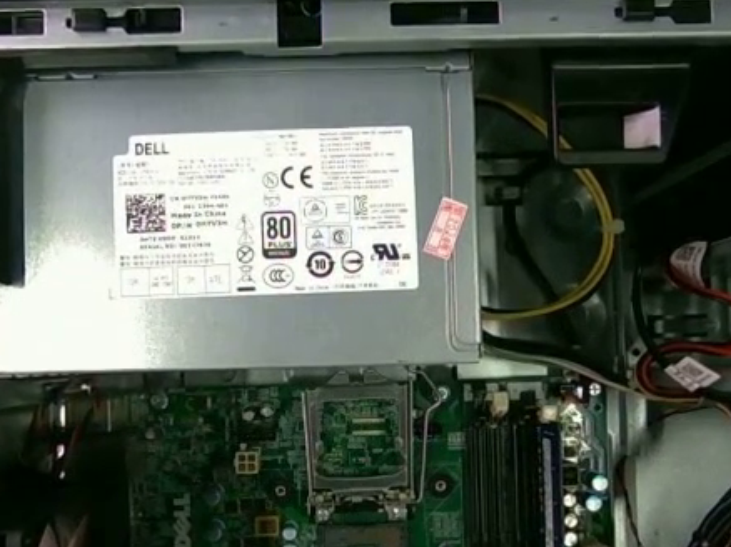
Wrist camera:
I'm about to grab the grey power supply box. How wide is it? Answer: 78 mm.
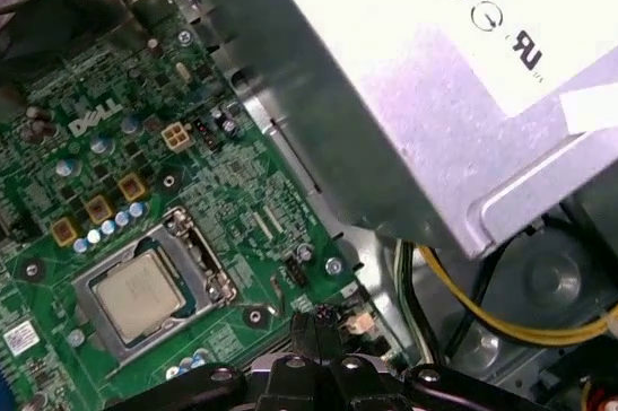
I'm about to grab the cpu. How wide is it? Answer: 33 mm.
